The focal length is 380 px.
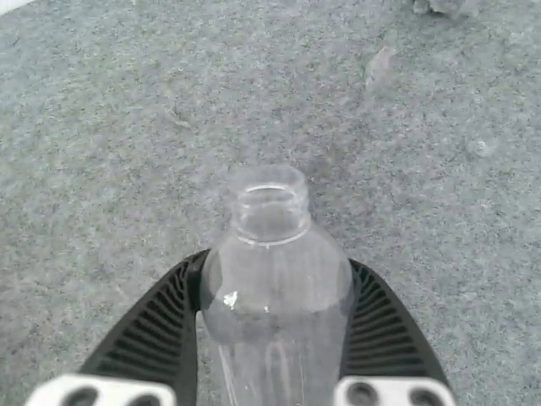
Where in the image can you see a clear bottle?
[271, 278]

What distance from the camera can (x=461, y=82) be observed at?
322 millimetres

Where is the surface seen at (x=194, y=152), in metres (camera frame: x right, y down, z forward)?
(-0.067, -0.041, 0.304)

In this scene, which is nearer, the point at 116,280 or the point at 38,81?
the point at 116,280

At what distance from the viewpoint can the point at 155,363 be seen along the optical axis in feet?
0.283

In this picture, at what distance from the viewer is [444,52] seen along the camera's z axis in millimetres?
337

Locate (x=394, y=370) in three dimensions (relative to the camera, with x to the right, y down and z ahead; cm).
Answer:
(2.6, 3.7, 8.5)

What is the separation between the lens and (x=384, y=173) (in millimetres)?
291

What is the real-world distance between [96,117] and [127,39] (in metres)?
0.090

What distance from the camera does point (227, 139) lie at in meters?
0.308

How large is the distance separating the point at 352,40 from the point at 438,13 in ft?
0.287

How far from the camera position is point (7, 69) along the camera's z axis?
13.75 inches

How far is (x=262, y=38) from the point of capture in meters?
0.353

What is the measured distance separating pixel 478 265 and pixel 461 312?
1.38 inches

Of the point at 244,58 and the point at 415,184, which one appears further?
the point at 244,58

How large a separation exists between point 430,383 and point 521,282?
219 mm

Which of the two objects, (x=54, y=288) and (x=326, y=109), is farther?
(x=326, y=109)

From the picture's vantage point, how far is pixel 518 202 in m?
0.276
